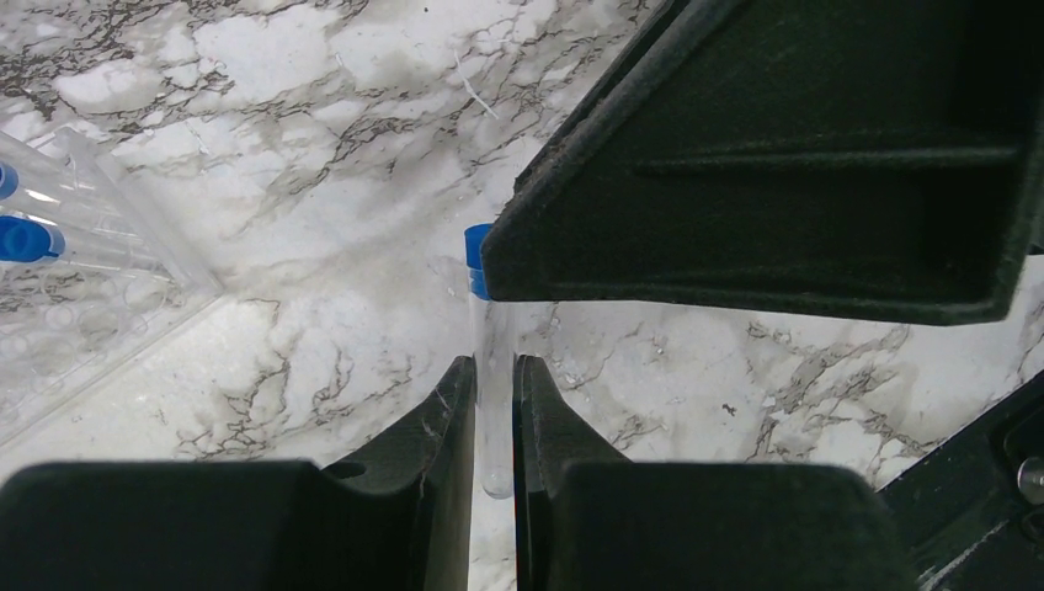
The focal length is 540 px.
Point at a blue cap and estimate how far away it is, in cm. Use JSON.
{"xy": [31, 240], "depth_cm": 15.2}
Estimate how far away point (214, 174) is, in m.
0.240
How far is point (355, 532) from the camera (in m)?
0.045
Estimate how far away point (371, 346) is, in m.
0.252
